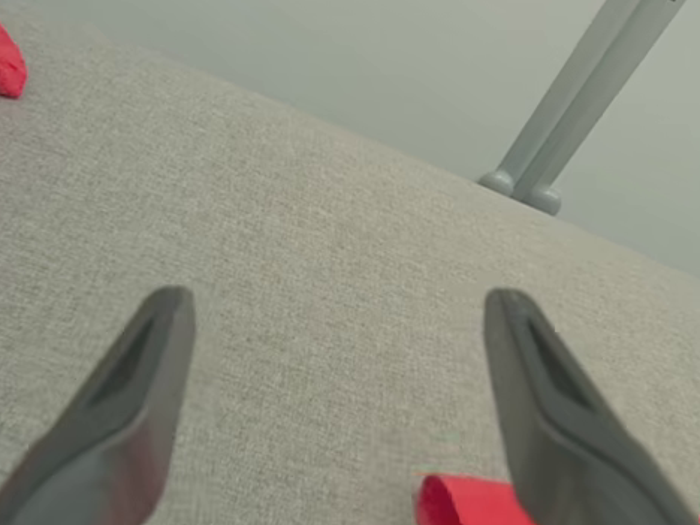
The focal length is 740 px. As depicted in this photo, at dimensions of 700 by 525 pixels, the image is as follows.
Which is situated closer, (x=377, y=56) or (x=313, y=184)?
(x=313, y=184)

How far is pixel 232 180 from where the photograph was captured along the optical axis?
1.082 ft

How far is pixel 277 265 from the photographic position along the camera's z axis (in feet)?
0.970

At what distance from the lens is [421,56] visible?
677mm

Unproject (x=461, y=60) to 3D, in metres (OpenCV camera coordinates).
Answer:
(0.101, -0.184, 0.681)

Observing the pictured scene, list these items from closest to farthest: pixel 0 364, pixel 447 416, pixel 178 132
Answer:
pixel 0 364
pixel 447 416
pixel 178 132

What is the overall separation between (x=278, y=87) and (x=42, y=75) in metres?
0.377

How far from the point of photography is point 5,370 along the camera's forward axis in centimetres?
20.9

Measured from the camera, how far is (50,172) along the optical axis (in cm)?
28.1

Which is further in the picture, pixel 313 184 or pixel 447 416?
pixel 313 184

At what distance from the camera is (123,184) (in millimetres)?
295

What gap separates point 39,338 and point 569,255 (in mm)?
292

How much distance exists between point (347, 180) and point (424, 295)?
3.35 inches

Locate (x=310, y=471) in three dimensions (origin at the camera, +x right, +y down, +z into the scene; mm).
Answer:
(-12, 66, 228)

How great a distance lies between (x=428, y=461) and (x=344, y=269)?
0.092 meters

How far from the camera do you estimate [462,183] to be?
44.6cm

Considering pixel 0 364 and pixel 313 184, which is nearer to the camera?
pixel 0 364

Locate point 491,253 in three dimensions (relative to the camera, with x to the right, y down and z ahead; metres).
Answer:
(0.071, -0.004, 0.378)

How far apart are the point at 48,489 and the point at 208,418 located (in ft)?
0.515

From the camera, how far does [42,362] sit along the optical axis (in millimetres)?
216

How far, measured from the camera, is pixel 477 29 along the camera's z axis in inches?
26.11

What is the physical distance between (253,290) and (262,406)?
0.054 metres

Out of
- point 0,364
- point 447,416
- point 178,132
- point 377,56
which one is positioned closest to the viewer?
point 0,364
